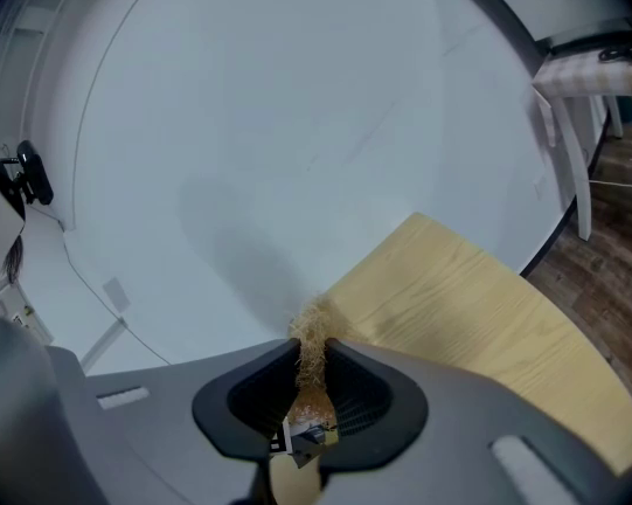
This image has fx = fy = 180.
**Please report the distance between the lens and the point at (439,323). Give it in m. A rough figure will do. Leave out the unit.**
0.24

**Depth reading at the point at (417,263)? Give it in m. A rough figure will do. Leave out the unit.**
0.36

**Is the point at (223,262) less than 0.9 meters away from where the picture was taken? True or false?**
true

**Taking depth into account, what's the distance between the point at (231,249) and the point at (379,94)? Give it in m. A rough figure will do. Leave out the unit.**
0.62

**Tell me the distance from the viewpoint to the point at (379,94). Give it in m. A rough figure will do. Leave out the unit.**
0.33

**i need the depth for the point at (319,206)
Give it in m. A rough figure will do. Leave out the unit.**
0.48

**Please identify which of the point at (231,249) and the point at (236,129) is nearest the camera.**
point at (236,129)

